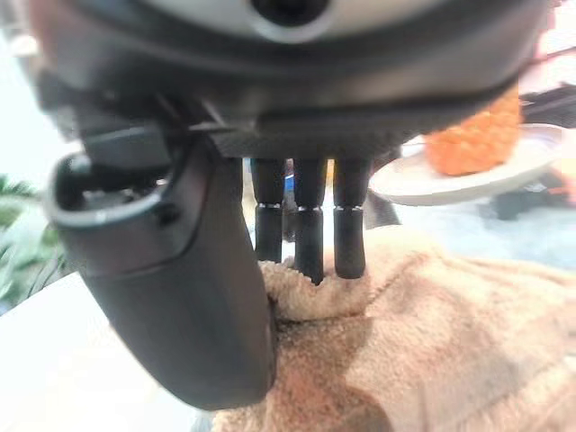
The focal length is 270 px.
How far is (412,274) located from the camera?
122 millimetres

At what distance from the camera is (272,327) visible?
0.090 m

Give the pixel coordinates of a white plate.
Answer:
[459, 187]

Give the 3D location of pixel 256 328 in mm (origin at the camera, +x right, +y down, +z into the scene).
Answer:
(-9, 28, 72)

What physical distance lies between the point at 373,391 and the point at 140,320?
7.4cm

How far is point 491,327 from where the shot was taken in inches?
3.90

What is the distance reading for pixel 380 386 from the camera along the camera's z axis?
8.8 centimetres

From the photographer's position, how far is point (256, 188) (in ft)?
0.418

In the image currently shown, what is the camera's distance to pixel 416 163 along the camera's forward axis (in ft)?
1.145

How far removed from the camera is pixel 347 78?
0.151 feet

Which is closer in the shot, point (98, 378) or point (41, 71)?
point (41, 71)

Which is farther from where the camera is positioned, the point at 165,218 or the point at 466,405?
the point at 466,405

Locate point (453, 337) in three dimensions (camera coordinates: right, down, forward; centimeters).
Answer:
(5.8, 4.0, 9.7)

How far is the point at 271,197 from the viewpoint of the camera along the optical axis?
0.129m

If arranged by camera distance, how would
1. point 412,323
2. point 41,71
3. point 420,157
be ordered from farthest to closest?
point 420,157, point 412,323, point 41,71

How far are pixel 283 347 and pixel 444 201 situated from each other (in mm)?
218

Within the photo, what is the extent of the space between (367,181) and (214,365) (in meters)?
0.086

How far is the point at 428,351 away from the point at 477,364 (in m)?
0.015
